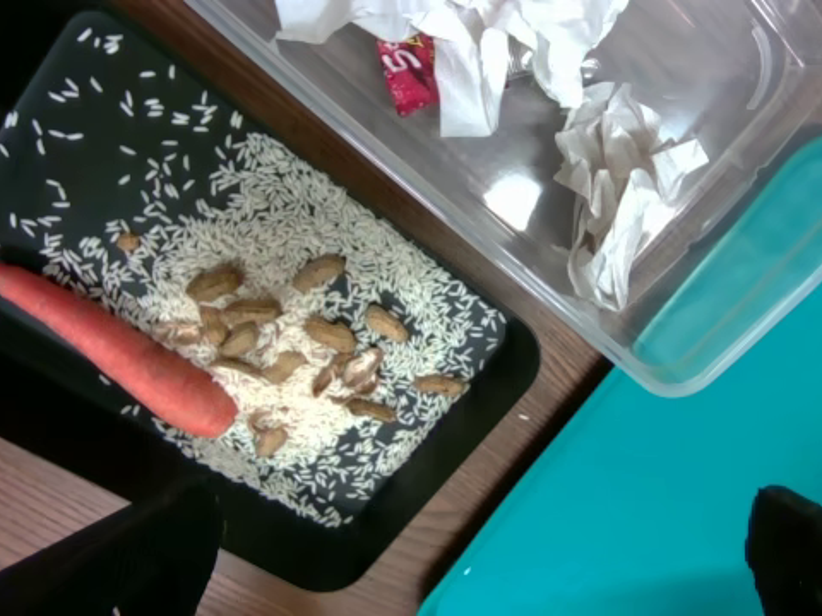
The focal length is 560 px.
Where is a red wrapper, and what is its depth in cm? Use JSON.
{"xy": [406, 57], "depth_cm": 22.5}
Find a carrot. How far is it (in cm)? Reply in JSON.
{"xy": [160, 377], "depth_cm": 26.8}
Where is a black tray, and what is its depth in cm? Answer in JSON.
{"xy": [17, 384], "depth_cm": 27.1}
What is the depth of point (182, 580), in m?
0.085
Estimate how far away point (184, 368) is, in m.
0.274
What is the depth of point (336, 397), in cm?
29.9
